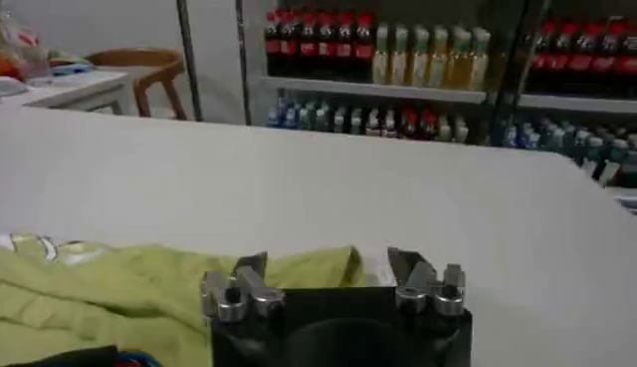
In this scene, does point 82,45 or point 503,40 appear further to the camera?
point 82,45

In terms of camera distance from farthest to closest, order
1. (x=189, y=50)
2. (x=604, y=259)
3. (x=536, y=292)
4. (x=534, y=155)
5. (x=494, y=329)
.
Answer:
(x=189, y=50) → (x=534, y=155) → (x=604, y=259) → (x=536, y=292) → (x=494, y=329)

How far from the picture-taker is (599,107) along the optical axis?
1.15 metres

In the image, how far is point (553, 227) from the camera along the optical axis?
0.40 m

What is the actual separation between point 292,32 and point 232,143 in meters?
0.85

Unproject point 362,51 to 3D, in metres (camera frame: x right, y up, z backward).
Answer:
(0.153, 0.522, -1.242)

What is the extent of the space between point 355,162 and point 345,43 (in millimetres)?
862

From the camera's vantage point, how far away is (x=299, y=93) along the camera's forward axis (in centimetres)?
158.5

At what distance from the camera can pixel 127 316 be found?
0.29 meters

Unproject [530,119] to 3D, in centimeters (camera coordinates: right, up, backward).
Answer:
(87.9, 29.8, -138.2)

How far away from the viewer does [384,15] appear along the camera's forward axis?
1.46 metres

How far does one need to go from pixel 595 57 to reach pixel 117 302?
149.4 cm

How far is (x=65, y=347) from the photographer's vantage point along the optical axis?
256mm

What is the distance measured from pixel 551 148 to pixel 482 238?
1.16 m

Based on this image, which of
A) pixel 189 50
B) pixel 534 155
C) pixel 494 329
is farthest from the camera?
pixel 189 50

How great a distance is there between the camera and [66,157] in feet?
1.79

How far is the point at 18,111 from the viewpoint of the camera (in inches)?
29.27

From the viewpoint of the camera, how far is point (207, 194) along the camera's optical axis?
0.45m

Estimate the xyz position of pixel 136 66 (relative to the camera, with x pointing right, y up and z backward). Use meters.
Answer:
(-0.998, 0.662, -1.757)

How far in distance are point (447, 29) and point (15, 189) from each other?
52.93 inches

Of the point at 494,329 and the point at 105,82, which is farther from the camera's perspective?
the point at 105,82

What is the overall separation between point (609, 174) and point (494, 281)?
133.7 centimetres

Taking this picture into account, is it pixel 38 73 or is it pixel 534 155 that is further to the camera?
pixel 38 73
